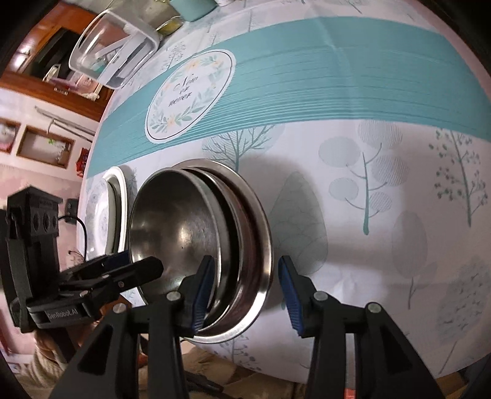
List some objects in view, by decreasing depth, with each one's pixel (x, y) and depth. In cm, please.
- white plate: [100, 219]; 31.4 cm
- white plate: [114, 176]; 29.6 cm
- stainless steel bowl: [176, 219]; 14.8 cm
- stainless steel bowl: [253, 288]; 10.8 cm

